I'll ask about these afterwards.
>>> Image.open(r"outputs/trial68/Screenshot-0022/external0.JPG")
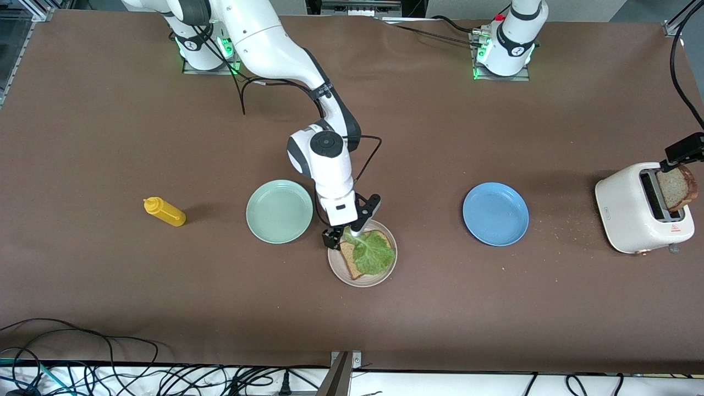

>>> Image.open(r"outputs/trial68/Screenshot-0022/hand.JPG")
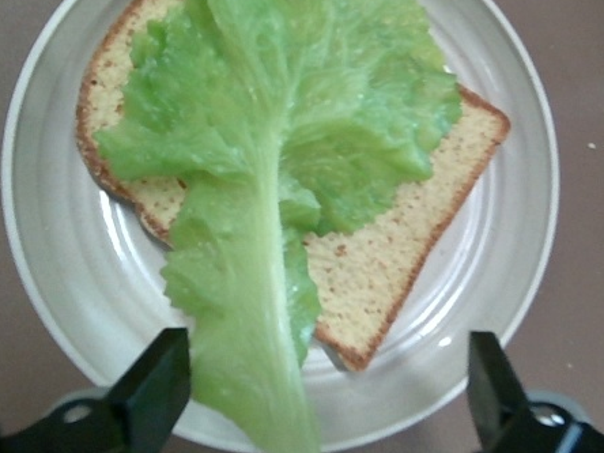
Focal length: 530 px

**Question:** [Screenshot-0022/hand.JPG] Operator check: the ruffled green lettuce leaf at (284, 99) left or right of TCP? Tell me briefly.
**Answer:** Hmm, left.

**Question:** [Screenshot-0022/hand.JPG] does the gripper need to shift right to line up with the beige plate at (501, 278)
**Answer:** Yes

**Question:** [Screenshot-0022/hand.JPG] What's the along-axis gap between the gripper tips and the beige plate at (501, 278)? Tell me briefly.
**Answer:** 5.0 centimeters in the pointing direction.

